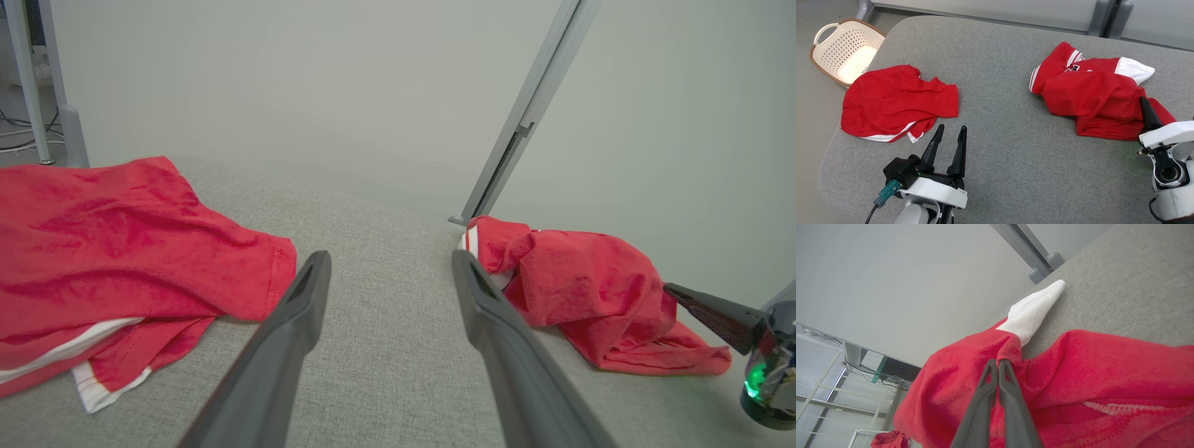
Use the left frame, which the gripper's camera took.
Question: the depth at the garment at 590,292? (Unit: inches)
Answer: 9.7 in

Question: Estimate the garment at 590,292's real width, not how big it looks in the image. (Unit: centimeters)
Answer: 10.4 cm

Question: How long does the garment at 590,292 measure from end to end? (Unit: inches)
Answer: 11.6 in

